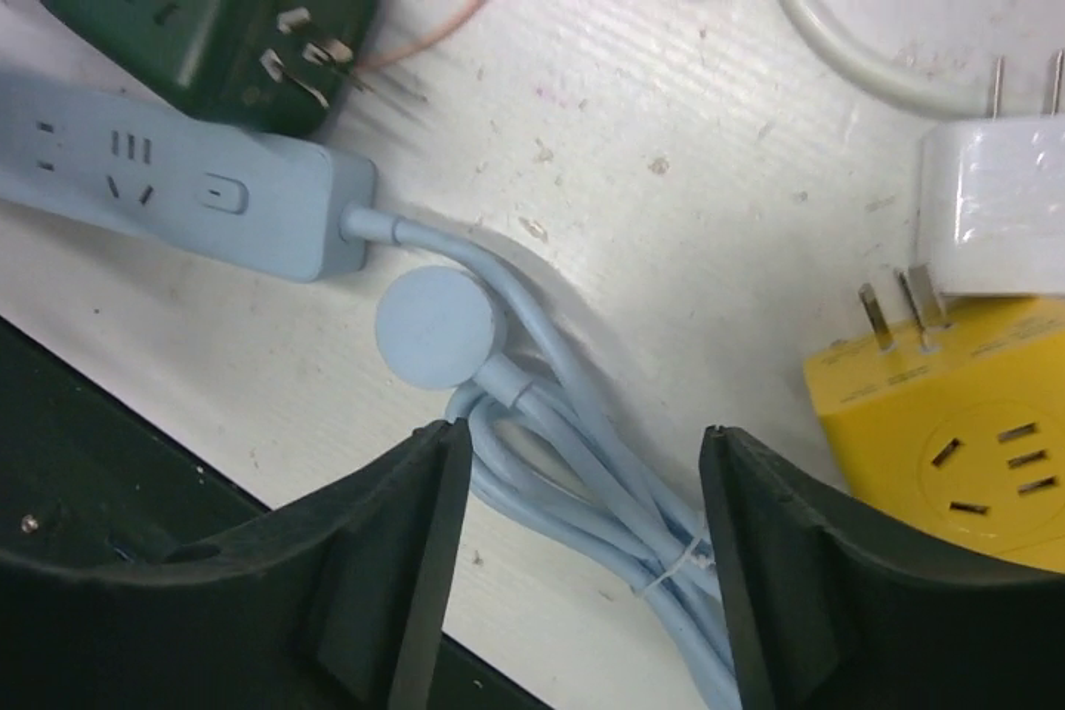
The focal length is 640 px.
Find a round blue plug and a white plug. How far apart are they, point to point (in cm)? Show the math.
Round blue plug: pixel (434, 329), depth ≈ 18.6 cm
White plug: pixel (1025, 200), depth ≈ 15.3 cm
Gap in the image plane ≈ 15.3 cm
Depth gap = 18.6 − 15.3 = 3.3 cm
Total distance = √(gap in the image plane² + depth gap²) = √(15.3² + 3.3²) = 15.7 cm
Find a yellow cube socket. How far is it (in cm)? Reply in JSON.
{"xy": [996, 444], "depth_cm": 13.5}
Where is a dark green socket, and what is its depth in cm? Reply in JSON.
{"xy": [227, 45], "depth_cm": 15.9}
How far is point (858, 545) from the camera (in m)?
0.075
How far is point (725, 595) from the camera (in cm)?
12.2
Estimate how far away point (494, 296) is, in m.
0.207
